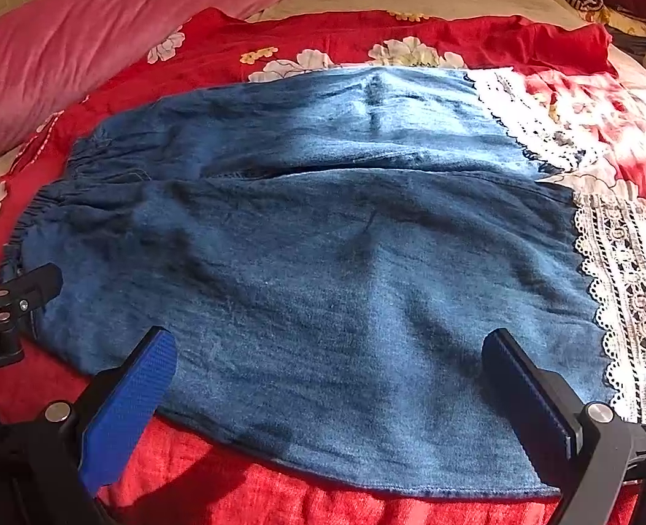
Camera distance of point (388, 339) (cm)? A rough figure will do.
Roughly 18 centimeters.

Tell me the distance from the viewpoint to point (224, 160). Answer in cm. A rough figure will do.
It's about 29 centimeters away.

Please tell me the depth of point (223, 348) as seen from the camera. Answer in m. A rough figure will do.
0.20 meters.

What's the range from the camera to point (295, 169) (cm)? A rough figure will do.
It's 27 centimeters away.

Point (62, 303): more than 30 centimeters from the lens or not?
No

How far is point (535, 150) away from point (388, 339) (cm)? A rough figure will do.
Just about 23 centimeters.

